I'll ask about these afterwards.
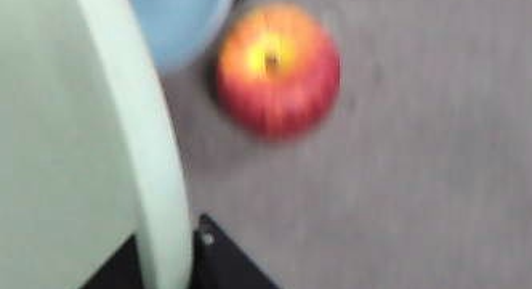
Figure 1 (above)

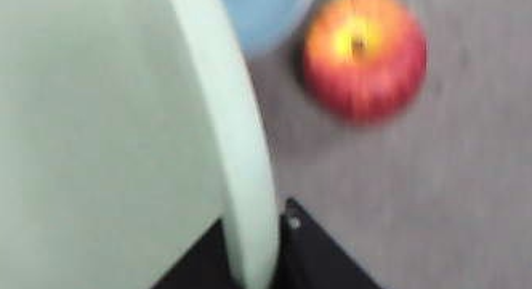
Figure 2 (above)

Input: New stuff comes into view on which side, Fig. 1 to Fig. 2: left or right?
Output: Left
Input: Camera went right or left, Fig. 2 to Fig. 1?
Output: Right
